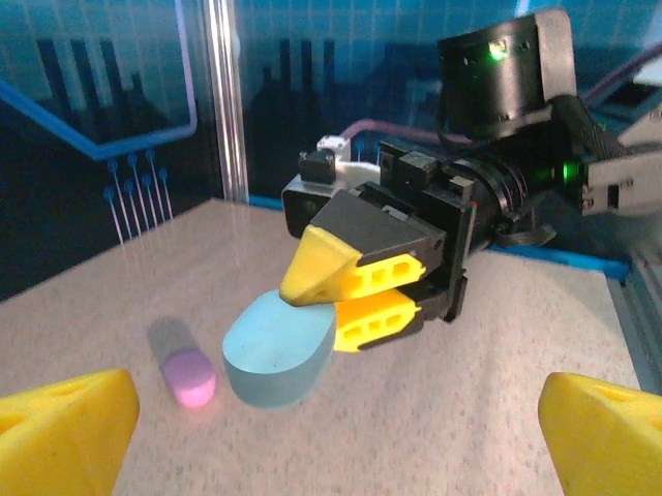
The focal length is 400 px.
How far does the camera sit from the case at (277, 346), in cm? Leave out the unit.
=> 15.4
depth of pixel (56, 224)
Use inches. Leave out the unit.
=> 21.5
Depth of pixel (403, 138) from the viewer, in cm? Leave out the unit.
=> 68.6
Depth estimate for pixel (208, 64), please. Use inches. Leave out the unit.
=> 29.1
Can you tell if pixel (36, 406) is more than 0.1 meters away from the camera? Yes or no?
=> no
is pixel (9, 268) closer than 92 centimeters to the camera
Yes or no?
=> yes
